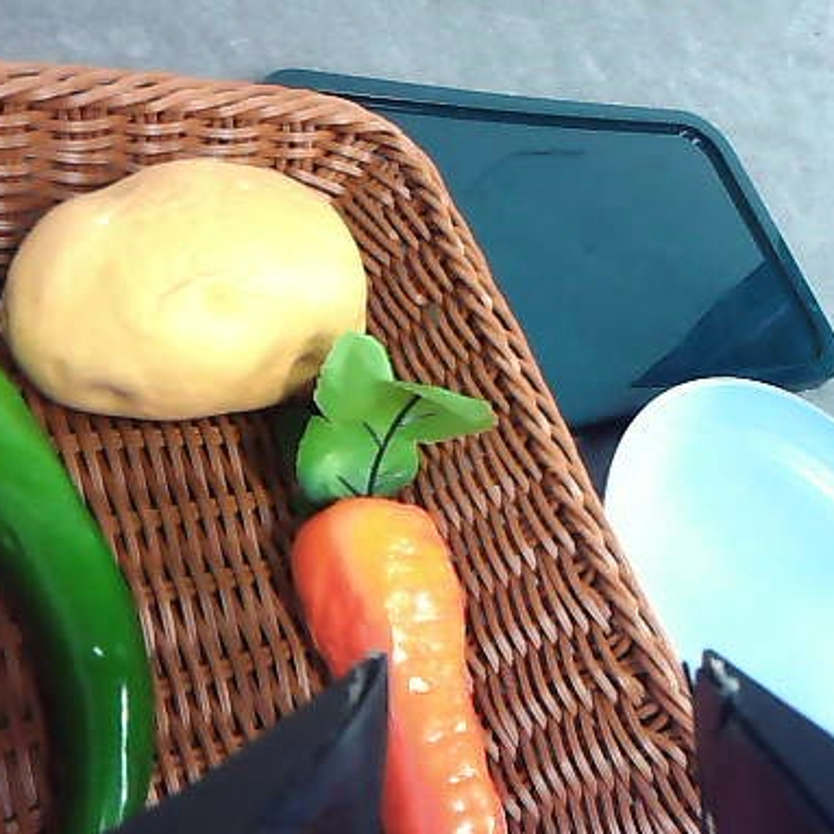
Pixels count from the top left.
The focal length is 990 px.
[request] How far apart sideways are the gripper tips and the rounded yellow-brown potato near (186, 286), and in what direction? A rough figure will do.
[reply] Probably 9 cm to the left.
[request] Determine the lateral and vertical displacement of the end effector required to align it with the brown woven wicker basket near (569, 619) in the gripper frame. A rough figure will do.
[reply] To line the gripper up with the brown woven wicker basket near (569, 619) in its own frame, it should move 1 cm to the right and 6 cm down.
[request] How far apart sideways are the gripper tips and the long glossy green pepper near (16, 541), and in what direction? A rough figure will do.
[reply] Probably 12 cm to the left.
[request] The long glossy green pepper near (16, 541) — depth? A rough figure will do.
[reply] It's about 22 cm away.
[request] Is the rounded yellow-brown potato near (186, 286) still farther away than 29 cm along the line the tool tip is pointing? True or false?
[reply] False.
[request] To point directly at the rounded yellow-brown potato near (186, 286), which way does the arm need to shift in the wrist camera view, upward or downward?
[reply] Move up in the image.
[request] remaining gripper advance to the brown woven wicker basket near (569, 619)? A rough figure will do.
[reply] The brown woven wicker basket near (569, 619) is 13 cm ahead.
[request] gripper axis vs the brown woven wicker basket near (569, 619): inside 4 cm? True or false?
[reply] False.
